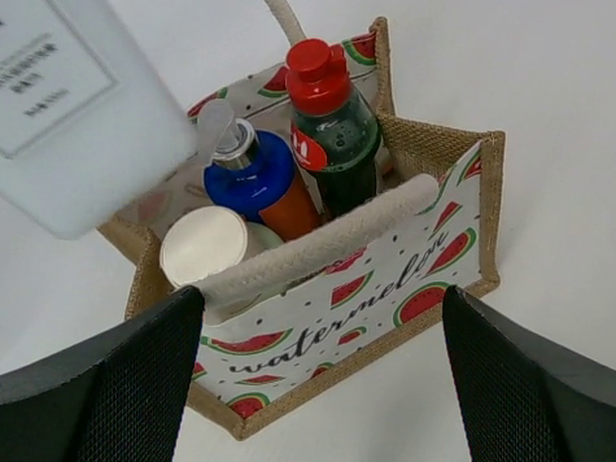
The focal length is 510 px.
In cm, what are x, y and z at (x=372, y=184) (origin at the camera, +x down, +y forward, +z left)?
(-2.6, 28.8, -3.7)

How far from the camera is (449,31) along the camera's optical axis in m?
0.487

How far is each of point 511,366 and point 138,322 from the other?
0.080 metres

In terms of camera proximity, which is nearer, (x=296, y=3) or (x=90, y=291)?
(x=90, y=291)

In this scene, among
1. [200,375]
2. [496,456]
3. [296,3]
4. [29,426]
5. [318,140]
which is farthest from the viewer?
[296,3]

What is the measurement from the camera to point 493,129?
16.46 inches

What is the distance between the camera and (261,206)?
28.9 cm

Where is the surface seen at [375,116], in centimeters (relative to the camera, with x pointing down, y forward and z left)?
(-6.3, 27.8, -3.7)

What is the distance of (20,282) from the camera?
1.548ft

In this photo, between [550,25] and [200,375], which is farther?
[550,25]

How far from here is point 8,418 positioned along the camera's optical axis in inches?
2.46

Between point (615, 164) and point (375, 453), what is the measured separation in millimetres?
276

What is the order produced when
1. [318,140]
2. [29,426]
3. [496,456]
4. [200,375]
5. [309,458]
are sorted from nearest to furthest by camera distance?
[29,426]
[496,456]
[318,140]
[200,375]
[309,458]

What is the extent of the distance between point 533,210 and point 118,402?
349mm

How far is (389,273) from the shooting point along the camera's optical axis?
271 mm

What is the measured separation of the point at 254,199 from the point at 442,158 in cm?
10.5

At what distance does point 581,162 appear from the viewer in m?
0.382

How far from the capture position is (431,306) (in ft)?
1.114

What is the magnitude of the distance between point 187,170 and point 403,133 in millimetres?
140

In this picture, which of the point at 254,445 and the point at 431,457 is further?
the point at 254,445

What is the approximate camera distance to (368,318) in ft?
0.984

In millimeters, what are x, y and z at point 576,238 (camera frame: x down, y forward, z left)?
(5, 354, -192)

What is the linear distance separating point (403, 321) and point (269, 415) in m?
0.113
